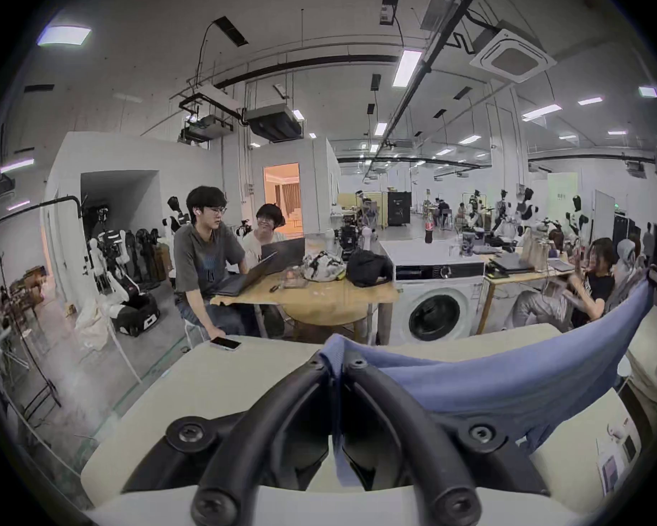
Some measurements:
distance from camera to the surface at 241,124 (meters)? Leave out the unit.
4.32

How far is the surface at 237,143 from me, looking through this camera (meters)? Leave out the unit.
4.67

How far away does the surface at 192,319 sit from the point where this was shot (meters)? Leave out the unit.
1.15

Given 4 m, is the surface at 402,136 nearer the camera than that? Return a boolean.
False

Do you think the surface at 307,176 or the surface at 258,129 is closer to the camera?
surface at 258,129

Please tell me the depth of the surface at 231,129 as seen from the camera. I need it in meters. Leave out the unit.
4.34

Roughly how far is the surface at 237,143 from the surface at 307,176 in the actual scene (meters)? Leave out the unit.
2.26

